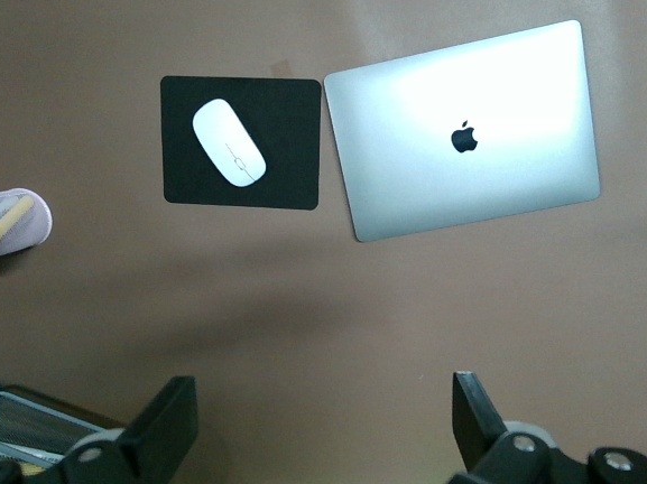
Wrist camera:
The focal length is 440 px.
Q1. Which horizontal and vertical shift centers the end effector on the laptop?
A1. Just 0.143m to the right and 0.134m up.

